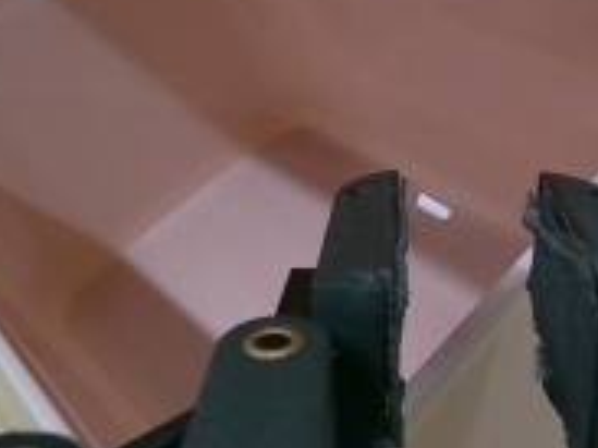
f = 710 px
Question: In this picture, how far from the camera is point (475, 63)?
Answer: Its depth is about 22.5cm.

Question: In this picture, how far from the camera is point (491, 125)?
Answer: Its depth is about 23.8cm.

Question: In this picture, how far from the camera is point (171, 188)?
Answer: Its depth is about 31.9cm.

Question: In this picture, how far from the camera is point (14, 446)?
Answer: Its depth is about 6.6cm.

